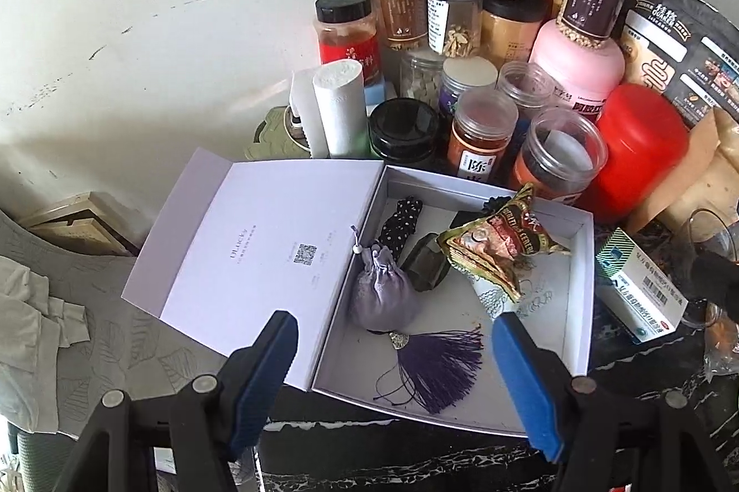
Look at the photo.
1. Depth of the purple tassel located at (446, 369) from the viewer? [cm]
29.4 centimetres
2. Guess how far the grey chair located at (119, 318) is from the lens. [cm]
54.5 centimetres
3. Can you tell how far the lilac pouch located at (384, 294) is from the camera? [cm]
28.7 centimetres
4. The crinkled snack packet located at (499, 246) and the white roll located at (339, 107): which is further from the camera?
the white roll
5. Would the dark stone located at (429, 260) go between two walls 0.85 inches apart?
no
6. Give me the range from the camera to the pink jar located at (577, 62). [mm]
283 millimetres
